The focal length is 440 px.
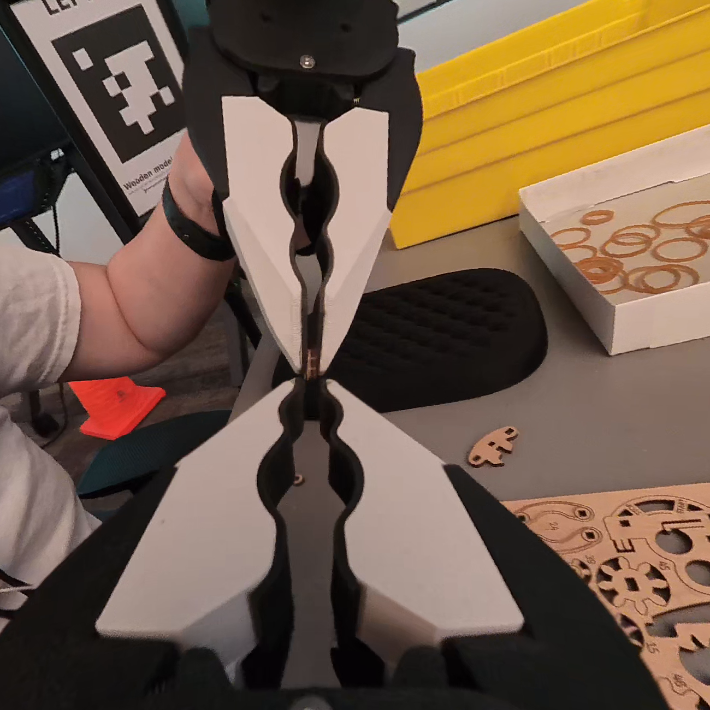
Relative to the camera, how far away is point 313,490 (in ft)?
0.802

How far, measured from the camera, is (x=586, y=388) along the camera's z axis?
9.76 inches

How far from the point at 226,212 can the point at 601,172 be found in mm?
335

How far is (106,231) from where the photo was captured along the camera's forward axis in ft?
8.498

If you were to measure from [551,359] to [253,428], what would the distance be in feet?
0.722

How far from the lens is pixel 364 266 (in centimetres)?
16.6

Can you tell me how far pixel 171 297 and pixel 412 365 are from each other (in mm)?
213

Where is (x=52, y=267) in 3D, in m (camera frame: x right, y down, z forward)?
(-0.247, -0.068, 0.349)

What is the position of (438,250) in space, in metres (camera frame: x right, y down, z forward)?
(0.072, -0.090, 0.432)

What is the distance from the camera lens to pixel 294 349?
154 mm

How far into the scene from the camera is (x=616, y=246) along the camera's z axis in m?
0.344

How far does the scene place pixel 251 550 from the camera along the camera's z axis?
0.070 metres

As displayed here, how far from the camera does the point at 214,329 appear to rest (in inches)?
87.28

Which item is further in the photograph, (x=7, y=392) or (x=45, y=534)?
(x=7, y=392)

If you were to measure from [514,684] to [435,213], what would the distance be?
417mm

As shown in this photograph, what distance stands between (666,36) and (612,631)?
1.361ft

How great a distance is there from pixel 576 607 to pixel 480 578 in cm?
1.4

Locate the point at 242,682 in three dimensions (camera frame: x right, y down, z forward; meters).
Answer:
(-0.048, 0.140, 0.165)

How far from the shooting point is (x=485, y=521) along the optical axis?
0.080m
